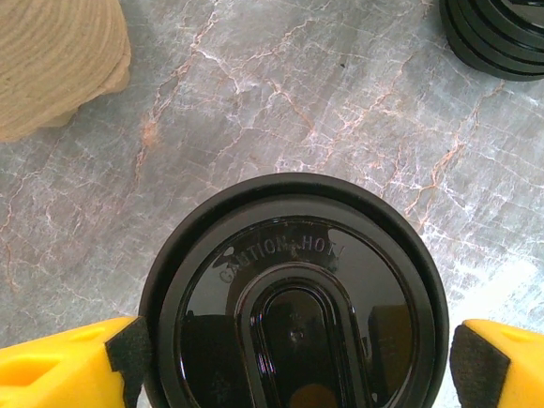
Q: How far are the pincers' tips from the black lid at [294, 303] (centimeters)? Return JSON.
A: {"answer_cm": 0.8}
